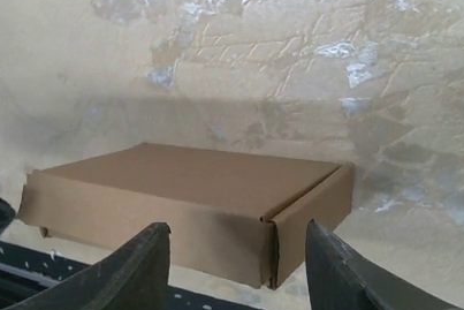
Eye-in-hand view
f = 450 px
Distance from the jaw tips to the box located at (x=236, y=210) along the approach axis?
11 mm

